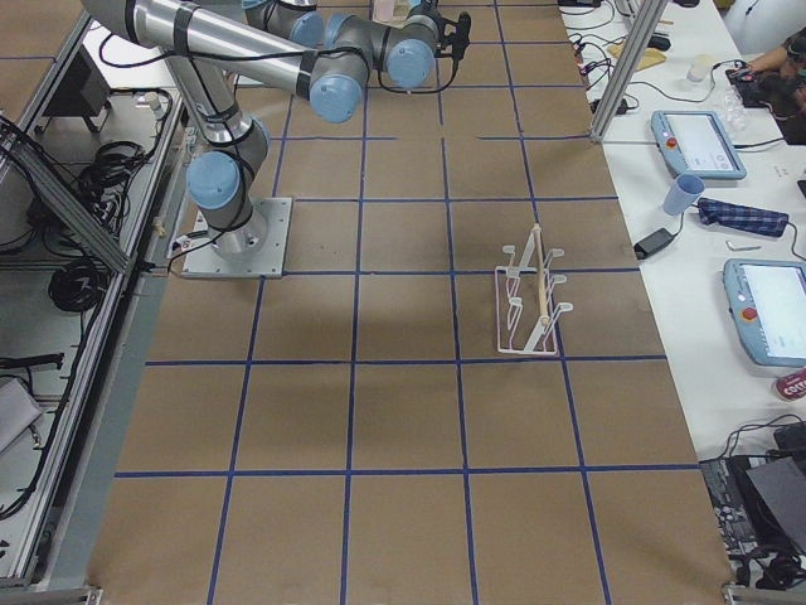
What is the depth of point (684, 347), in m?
1.155
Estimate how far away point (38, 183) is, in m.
1.522
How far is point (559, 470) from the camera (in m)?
0.941
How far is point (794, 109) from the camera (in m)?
1.690
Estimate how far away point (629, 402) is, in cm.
100.8
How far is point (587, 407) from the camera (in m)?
1.004
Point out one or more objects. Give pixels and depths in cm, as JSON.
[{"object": "aluminium frame post", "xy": [640, 38], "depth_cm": 113.0}, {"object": "white wire cup rack", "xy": [527, 313], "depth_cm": 111.7}, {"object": "blue cup on desk", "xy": [684, 192], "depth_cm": 129.7}, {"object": "black power adapter", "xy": [654, 242], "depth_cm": 128.8}, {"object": "blue plaid folded umbrella", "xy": [710, 211], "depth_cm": 133.0}]
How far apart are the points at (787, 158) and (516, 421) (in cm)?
129.0
